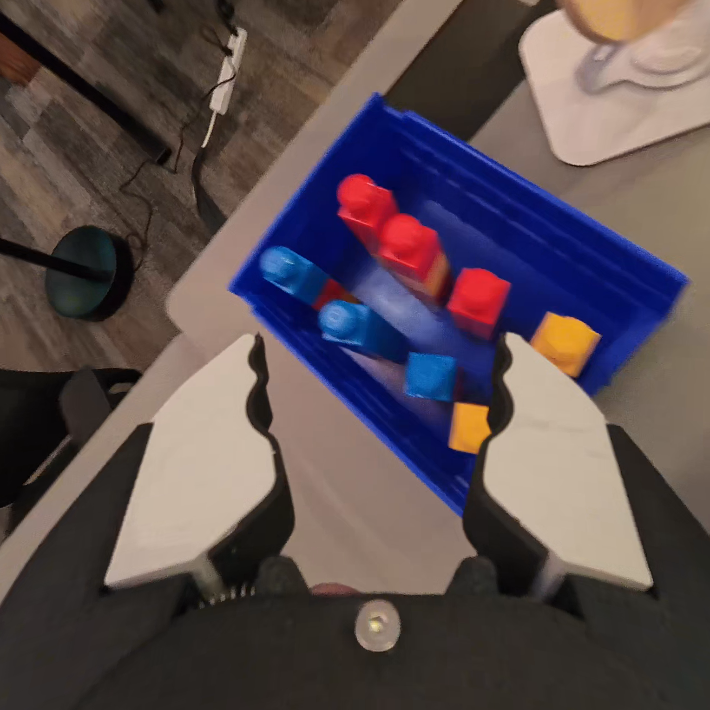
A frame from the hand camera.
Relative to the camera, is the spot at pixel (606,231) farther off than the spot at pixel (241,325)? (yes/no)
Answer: No
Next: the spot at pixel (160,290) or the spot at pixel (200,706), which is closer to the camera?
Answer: Out of the spot at pixel (160,290) and the spot at pixel (200,706), closest to the camera is the spot at pixel (200,706).
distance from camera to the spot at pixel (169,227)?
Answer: From the look of it, the spot at pixel (169,227) is 151.8 centimetres from the camera.
